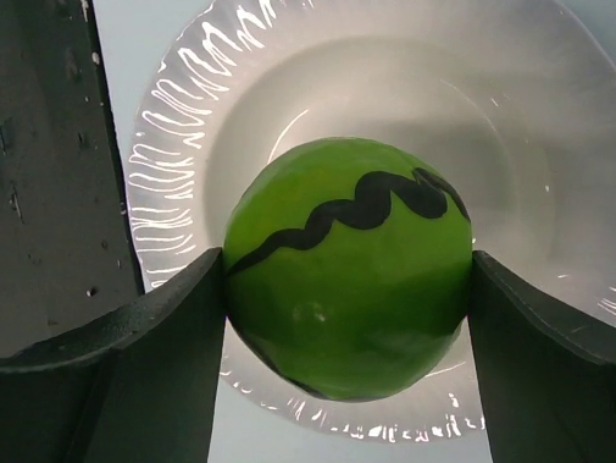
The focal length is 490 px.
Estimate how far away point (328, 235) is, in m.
0.12
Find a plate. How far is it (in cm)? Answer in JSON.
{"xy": [415, 45], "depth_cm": 18.5}
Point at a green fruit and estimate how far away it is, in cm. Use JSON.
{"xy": [347, 247], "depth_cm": 12.1}
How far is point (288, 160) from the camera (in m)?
0.14
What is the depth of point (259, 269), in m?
0.13
